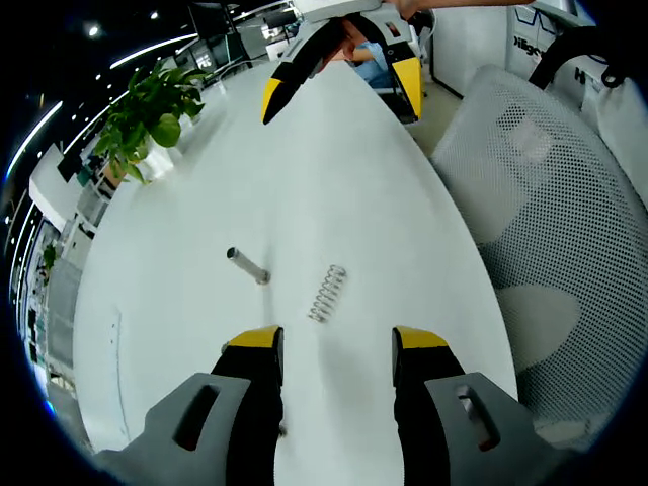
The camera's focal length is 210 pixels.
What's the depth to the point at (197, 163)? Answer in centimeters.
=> Approximately 39.8 centimeters.
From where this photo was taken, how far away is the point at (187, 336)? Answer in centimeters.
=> The camera is 19.2 centimeters from the point at (187, 336).
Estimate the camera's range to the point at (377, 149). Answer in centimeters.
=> It's about 28.4 centimeters away.
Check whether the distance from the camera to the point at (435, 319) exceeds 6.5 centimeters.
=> Yes.
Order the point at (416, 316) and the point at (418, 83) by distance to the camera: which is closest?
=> The point at (418, 83), it seems.
